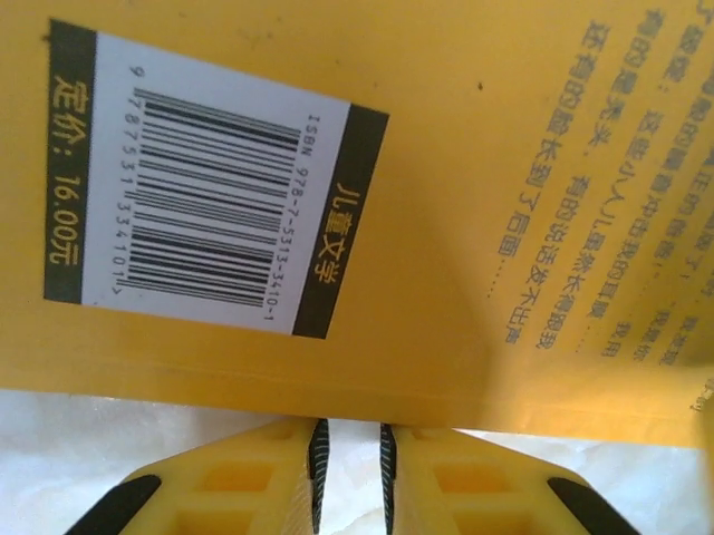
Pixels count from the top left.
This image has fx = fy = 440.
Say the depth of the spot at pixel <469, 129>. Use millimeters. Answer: The spot at pixel <469, 129> sits about 62 mm away.
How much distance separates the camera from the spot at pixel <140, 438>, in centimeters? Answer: 8.6 cm or so.
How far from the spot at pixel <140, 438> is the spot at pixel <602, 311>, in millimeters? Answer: The distance is about 91 mm.
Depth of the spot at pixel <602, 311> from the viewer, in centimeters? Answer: Its depth is about 7.8 cm.
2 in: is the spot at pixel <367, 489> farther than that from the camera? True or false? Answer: True
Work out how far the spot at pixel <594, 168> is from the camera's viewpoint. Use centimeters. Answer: 6.7 cm, roughly.
